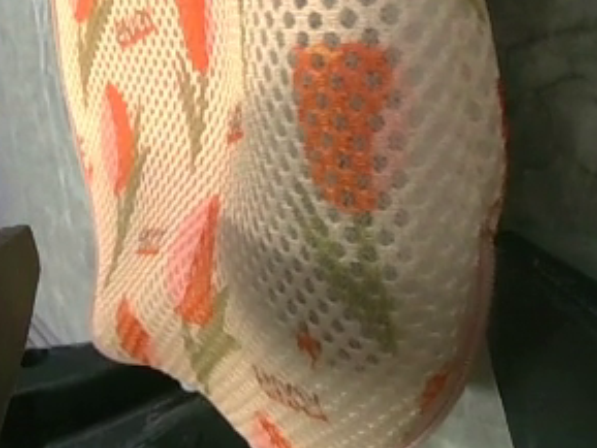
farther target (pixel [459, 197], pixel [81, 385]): pixel [81, 385]
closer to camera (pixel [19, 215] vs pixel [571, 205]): pixel [571, 205]
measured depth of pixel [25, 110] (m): 0.52
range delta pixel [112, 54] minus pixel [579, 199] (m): 0.06
